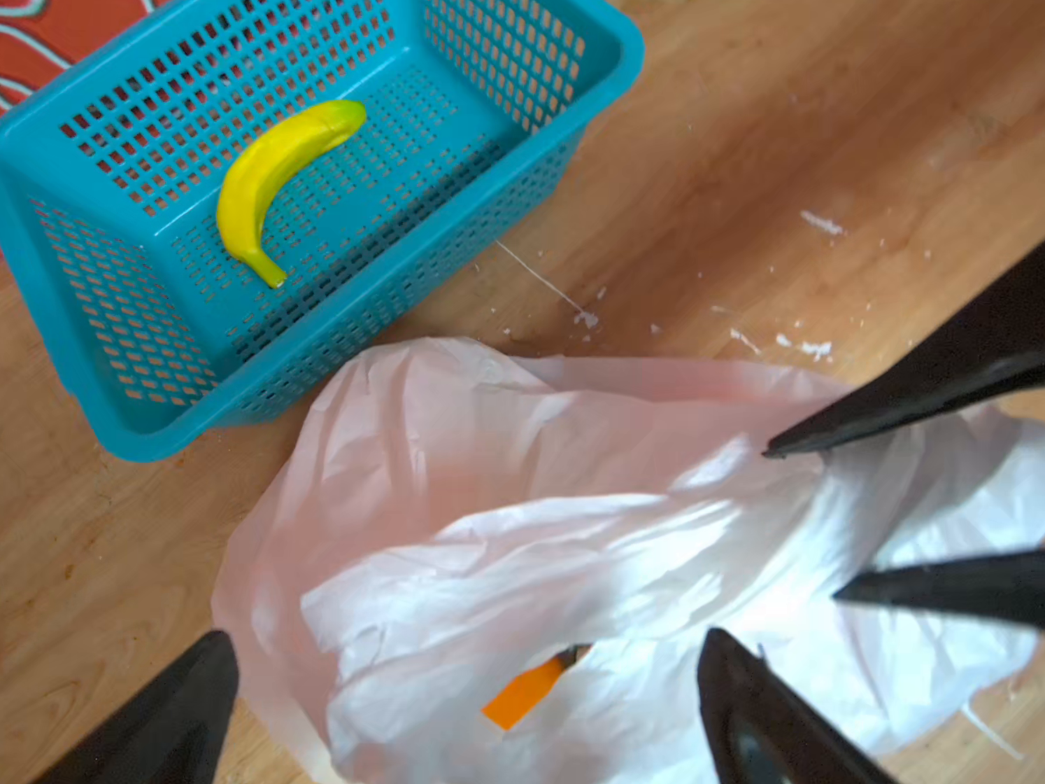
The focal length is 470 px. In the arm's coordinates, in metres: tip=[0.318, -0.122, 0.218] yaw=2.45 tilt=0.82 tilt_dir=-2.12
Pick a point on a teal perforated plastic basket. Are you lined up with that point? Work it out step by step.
Teal perforated plastic basket: at (482, 73)
Spot straight below the gripper: (472, 639)
Offset right in the picture ≈ -0.005 m, ignoring height (the point only appears right of the landing spot because of the viewpoint)
Offset up in the picture ≈ 0.358 m
Picture right, in the arm's axes = (cos(yaw), sin(yaw)) = (cos(2.45), sin(2.45)) = (-0.770, 0.638)
Picture up, in the arm's axes = (-sin(yaw), cos(yaw)) = (-0.638, -0.770)
Move = offset right × picture right + offset up × picture up = -0.005 × (-0.770, 0.638) + 0.358 × (-0.638, -0.770) = (-0.225, -0.279) m
Goal = tip + move = (0.318, -0.122) + (-0.225, -0.279) = (0.093, -0.401) m
Distance to move = √((-0.225)² + (-0.279)²) = 0.358 m
Lined up (within 0.02 m)? 0.358 ≥ 0.02, so no
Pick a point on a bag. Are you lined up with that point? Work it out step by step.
Bag: at (501, 510)
Spot straight below the gripper: (472, 639)
Offset right in the picture ≈ 0.008 m
Offset up in the picture ≈ 0.030 m
Picture right, in the arm's axes = (cos(yaw), sin(yaw)) = (cos(2.45), sin(2.45)) = (-0.770, 0.638)
Picture up, in the arm's axes = (-sin(yaw), cos(yaw)) = (-0.638, -0.770)
Move = offset right × picture right + offset up × picture up = 0.008 × (-0.770, 0.638) + 0.030 × (-0.638, -0.770) = (-0.025, -0.018) m
Goal = tip + move = (0.318, -0.122) + (-0.025, -0.018) = (0.293, -0.140) m
Distance to move = √((-0.025)² + (-0.018)²) = 0.031 m
Lined up (within 0.02 m)? 0.031 ≥ 0.02, so no
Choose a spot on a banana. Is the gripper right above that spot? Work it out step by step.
Banana: at (309, 134)
Spot straight below the gripper: (472, 639)
Offset right in the picture ≈ -0.140 m
Offset up in the picture ≈ 0.314 m
Picture right, in the arm's axes = (cos(yaw), sin(yaw)) = (cos(2.45), sin(2.45)) = (-0.770, 0.638)
Picture up, in the arm's axes = (-sin(yaw), cos(yaw)) = (-0.638, -0.770)
Move = offset right × picture right + offset up × picture up = -0.140 × (-0.770, 0.638) + 0.314 × (-0.638, -0.770) = (-0.093, -0.331) m
Goal = tip + move = (0.318, -0.122) + (-0.093, -0.331) = (0.225, -0.453) m
Distance to move = √((-0.093)² + (-0.331)²) = 0.344 m
Lined up (within 0.02 m)? 0.344 ≥ 0.02, so no
